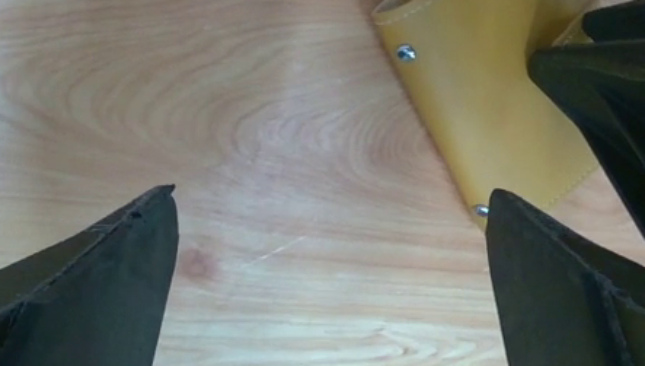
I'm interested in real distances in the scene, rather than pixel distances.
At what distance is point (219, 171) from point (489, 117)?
0.098 meters

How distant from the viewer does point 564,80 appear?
0.202 m

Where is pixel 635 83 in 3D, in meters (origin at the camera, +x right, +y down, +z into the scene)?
(0.087, -0.028, 0.171)

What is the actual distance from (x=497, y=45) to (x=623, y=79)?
0.051 meters

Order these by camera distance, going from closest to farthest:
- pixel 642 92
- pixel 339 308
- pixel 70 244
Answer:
pixel 70 244
pixel 642 92
pixel 339 308

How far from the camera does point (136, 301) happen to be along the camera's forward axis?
118mm

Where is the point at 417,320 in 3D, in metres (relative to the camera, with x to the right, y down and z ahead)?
(0.039, 0.056, 0.264)

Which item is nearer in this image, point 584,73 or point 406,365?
point 584,73

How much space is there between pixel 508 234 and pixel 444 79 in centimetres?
9.5

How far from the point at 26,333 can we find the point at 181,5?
133 mm

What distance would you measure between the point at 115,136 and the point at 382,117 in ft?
0.302

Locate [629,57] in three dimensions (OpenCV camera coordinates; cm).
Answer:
(8.3, -3.4, 16.6)

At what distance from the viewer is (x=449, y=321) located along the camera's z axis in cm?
27.1

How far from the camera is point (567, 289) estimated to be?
0.320ft

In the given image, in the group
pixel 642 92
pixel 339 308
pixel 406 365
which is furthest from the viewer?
pixel 406 365

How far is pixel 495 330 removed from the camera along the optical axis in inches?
11.15

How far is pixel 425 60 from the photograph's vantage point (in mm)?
208

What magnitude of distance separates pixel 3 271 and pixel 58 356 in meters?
0.018

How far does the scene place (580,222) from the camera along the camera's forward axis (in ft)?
0.925

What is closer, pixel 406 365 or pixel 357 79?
pixel 357 79

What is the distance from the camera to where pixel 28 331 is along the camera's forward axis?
3.07 inches

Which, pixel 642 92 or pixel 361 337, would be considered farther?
pixel 361 337

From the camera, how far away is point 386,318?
0.846 ft
